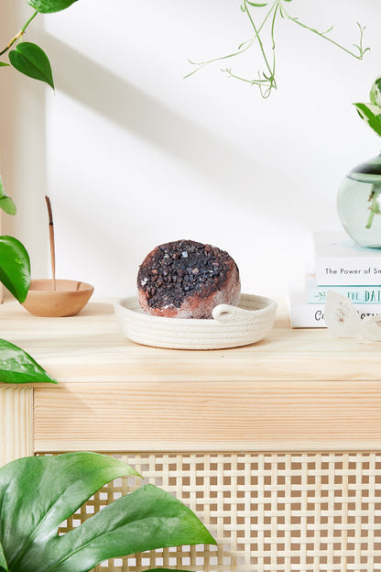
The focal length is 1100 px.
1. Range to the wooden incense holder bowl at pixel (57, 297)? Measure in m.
1.434 metres
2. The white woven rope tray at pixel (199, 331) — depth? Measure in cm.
127.7 centimetres
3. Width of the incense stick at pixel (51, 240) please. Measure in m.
0.004 metres
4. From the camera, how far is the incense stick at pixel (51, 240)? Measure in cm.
147.2 centimetres
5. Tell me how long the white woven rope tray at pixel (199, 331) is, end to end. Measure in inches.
7.0 inches
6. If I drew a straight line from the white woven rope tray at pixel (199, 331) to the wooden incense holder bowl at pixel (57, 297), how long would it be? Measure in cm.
24.5 centimetres
